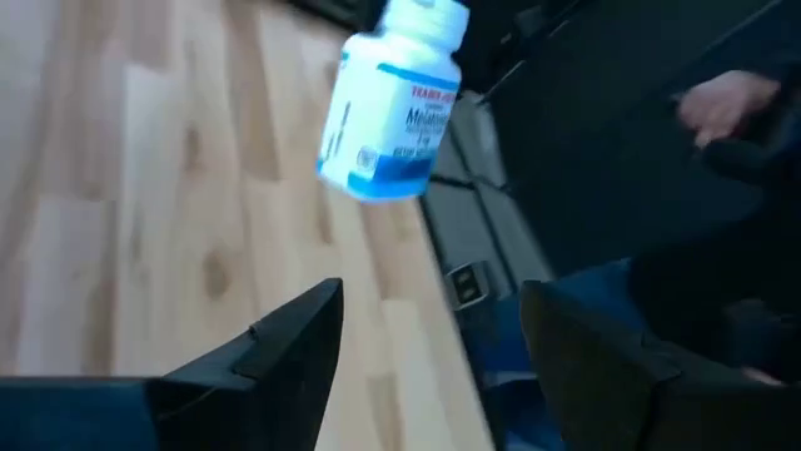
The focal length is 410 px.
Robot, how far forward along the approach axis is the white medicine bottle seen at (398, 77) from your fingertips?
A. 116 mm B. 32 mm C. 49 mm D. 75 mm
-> D. 75 mm
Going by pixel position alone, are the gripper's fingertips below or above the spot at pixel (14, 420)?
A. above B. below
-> A. above
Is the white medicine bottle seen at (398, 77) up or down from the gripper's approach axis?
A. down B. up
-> B. up
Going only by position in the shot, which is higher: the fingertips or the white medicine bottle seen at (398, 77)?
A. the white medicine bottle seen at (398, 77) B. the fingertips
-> A. the white medicine bottle seen at (398, 77)
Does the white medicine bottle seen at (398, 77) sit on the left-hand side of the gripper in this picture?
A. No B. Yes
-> B. Yes
